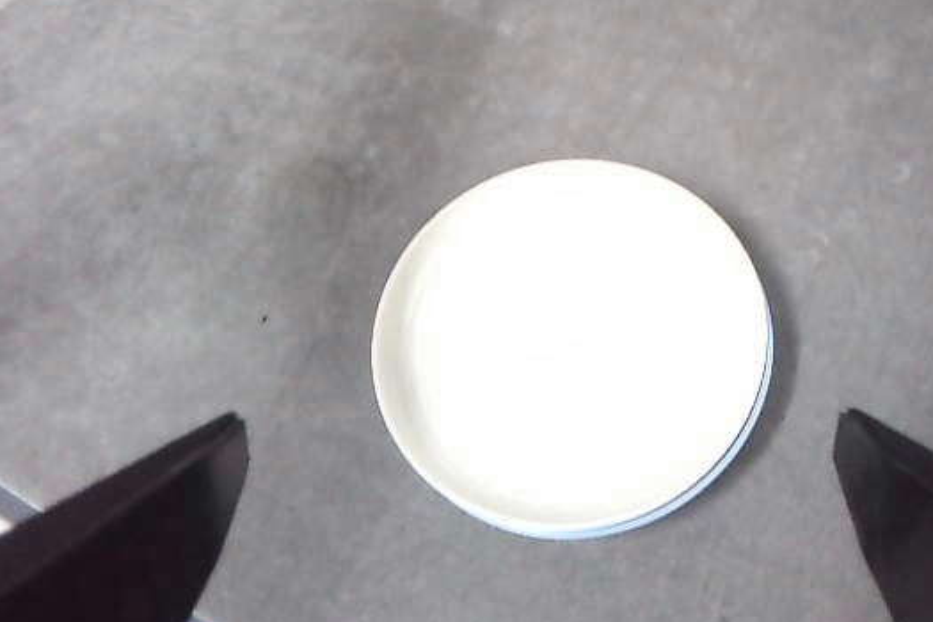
**Which side would I find the white plate at (571, 347) on relative to my fingers, left or right?**
Right

**You're trying to reach the blue plate at (759, 388). Move left or right?**
Right

**how far do I still have to push forward to be even with the white plate at (571, 347)**
Roughly 28.0 centimeters

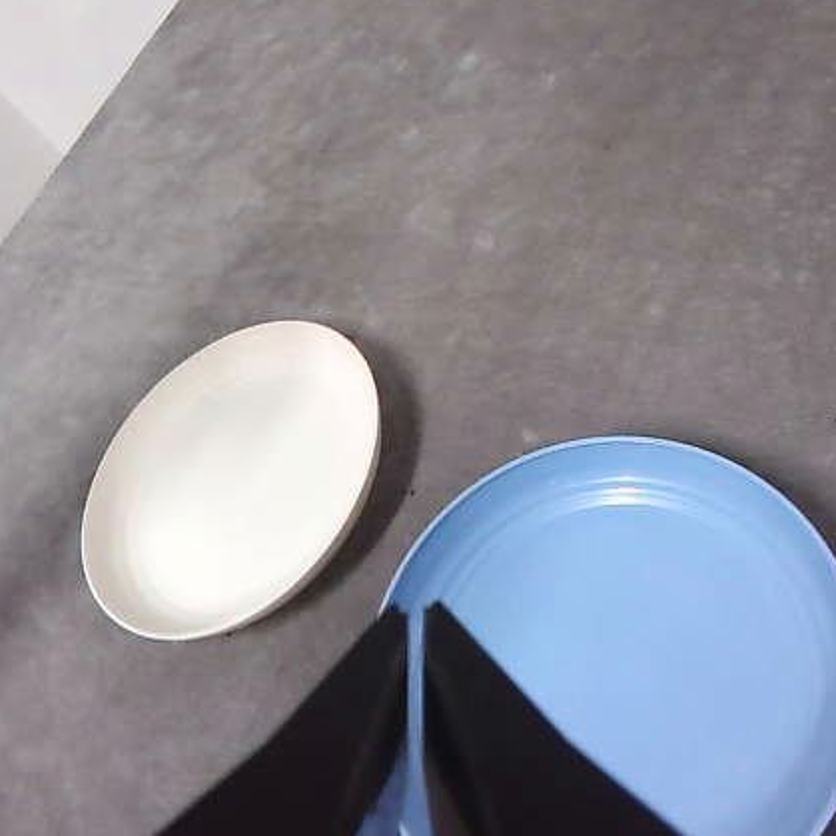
**Which side would I find the blue plate at (645, 641) on relative to my fingers, left or right?**
Right

**You're trying to reach the white plate at (236, 479). Move left or right?**
Left

**how far do I still have to push forward to be even with the blue plate at (645, 641)**
Roughly 20.6 centimeters

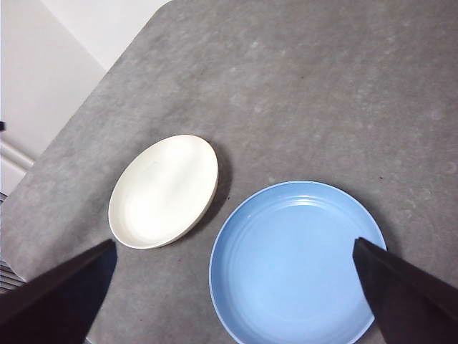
**Which side would I find the white plate at (165, 189) on relative to my fingers, left or right?**
Left

**You're trying to reach the blue plate at (290, 261). Move left or right?**
Right

**how far do I still have to push forward to be even with the white plate at (165, 189)**
Roughly 37.7 centimeters

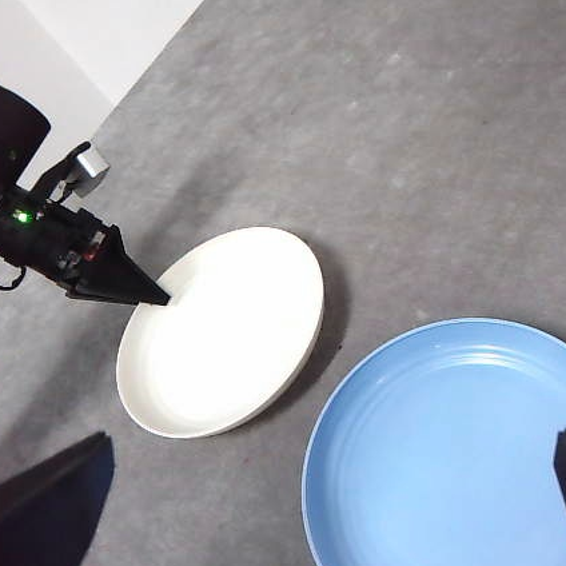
**Which side would I find the white plate at (223, 333) on relative to my fingers, left or right?**
Left

**You're trying to reach the blue plate at (469, 475). Move left or right?**
Right

**how far do I still have to push forward to be even with the white plate at (223, 333)**
Roughly 37.2 centimeters

